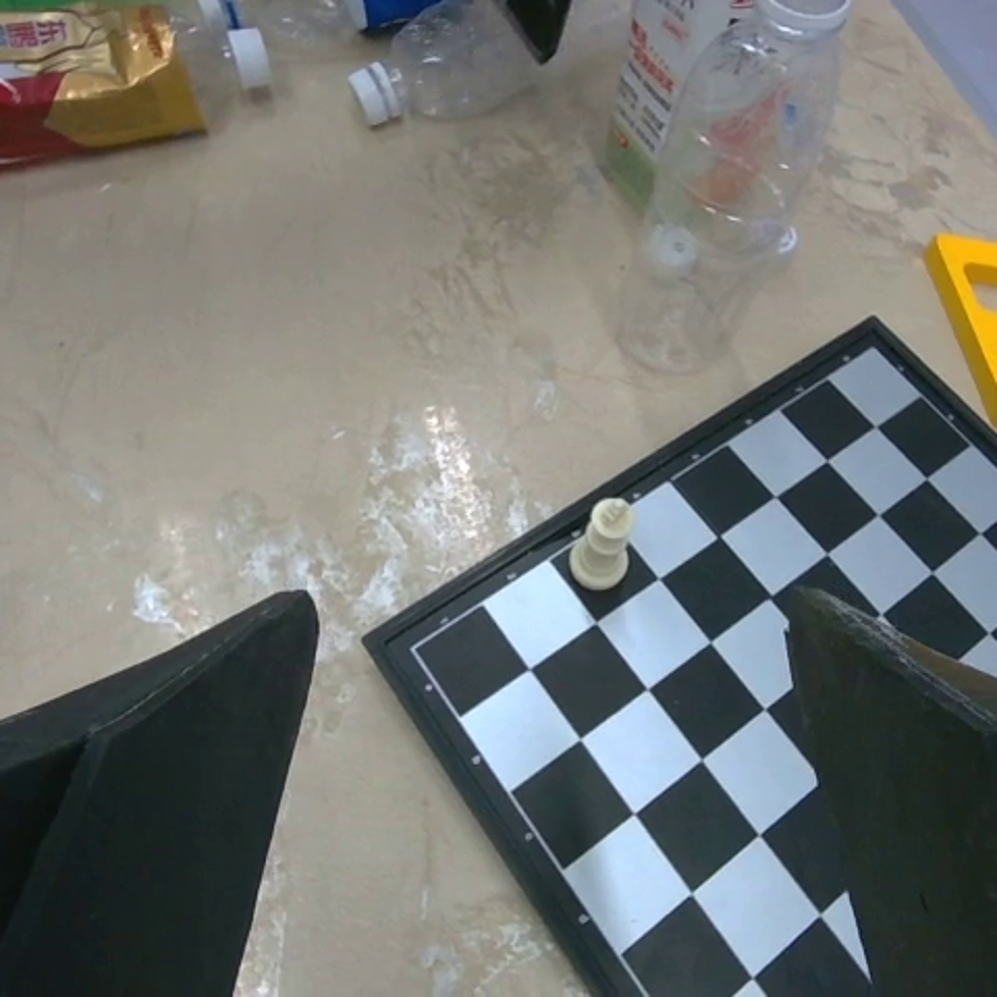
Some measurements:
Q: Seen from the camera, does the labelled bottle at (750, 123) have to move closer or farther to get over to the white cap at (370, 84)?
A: farther
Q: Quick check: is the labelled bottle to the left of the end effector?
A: no
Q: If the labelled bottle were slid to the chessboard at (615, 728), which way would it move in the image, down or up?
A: down
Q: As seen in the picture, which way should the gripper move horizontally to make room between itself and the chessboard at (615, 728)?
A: left
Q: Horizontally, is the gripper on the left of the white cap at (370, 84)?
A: no
